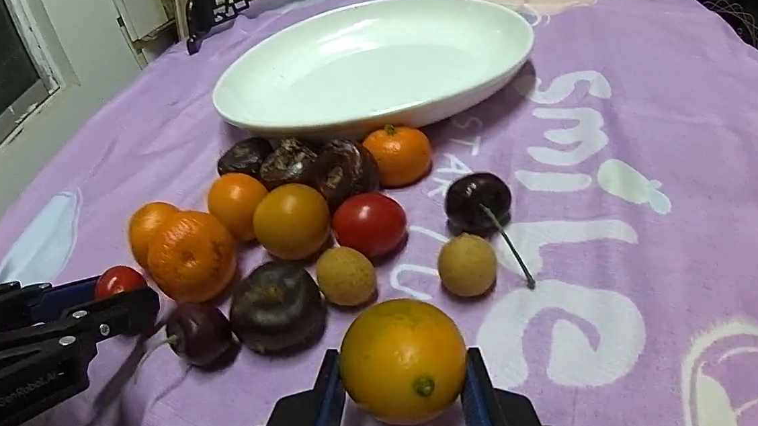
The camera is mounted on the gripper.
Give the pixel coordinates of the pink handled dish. can't see any pink handled dish
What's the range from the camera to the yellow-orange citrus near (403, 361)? around 10.0 centimeters
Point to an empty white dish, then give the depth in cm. (371, 64), 32.8 centimeters
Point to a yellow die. not visible
